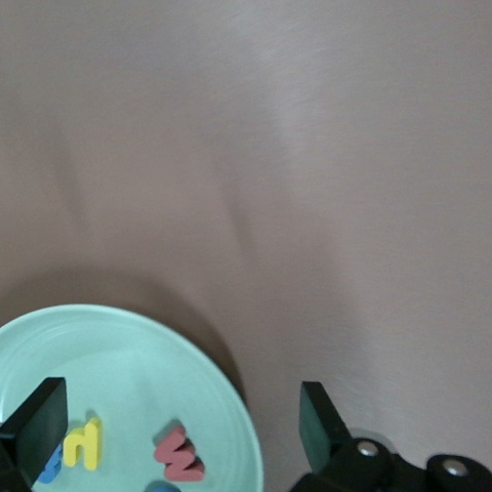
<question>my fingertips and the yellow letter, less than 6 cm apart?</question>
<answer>No.</answer>
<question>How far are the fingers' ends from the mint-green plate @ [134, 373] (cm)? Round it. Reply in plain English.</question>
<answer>That's about 10 cm.</answer>
